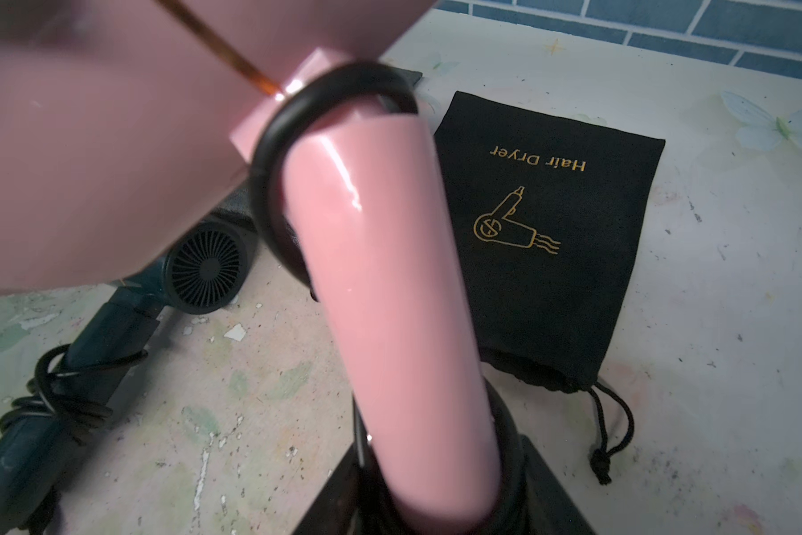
the dark teal hair dryer located at (203, 268) distance (gripper tips): 224 mm
